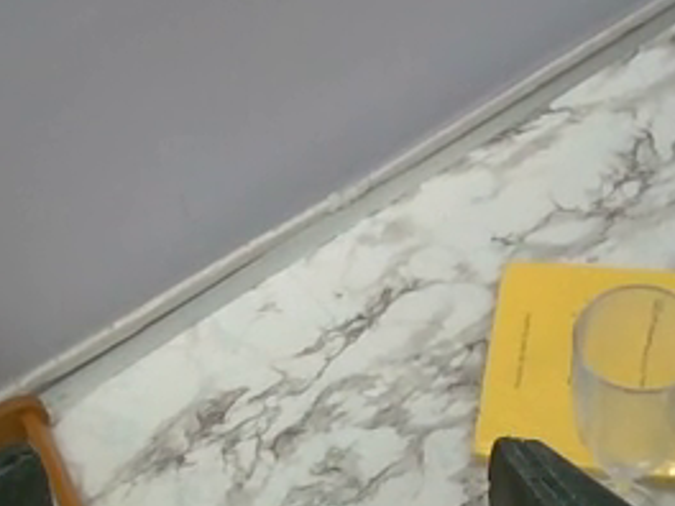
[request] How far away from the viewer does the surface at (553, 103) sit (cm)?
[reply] 79.6 cm.
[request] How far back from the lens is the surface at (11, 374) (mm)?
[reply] 711 mm.
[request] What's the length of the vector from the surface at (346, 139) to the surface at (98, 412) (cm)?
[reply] 27.0 cm.
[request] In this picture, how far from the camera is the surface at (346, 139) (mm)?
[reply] 760 mm.
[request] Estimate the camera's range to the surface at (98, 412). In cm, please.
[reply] 69.1 cm.
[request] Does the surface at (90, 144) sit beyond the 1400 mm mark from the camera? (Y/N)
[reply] N.
